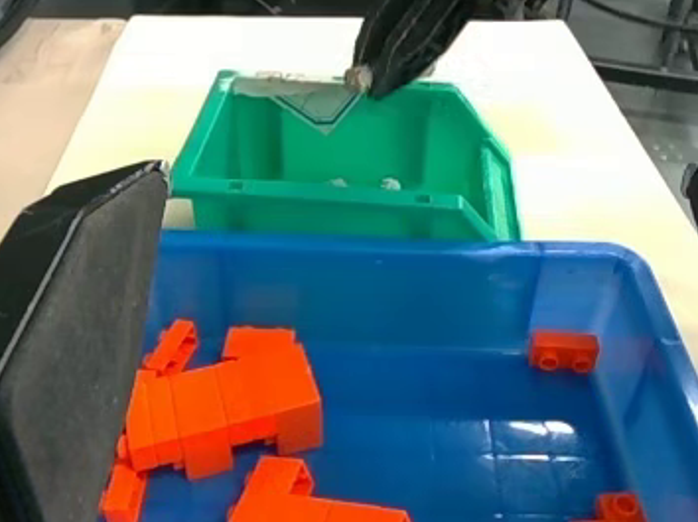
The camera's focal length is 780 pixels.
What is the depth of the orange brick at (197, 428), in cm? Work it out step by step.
Actual span ~ 4.0 cm
Opposite edges: (185, 372), (209, 476)
Span in pixels = sqrt((209 - 185)**2 + (476 - 372)**2) = 107 px
Depth = focal length * actual span / span in pixels = 780 * 4.0 / 107 = 29.2 cm
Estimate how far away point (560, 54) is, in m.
0.65
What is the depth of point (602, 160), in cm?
51.1
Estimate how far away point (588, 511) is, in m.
0.29
